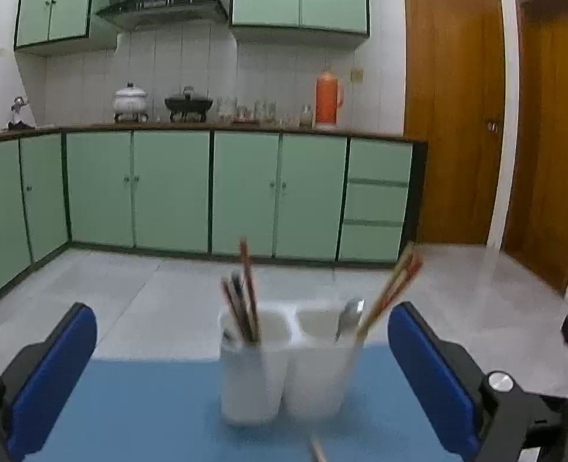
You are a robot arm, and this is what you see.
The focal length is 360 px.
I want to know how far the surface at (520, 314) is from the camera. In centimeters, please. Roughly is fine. 157 cm
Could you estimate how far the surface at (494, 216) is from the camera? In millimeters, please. 2591 mm
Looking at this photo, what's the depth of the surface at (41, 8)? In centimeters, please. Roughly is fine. 162 cm
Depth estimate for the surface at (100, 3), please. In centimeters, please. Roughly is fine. 176 cm
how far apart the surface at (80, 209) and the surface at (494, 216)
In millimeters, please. 3032 mm
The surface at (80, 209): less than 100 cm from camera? no
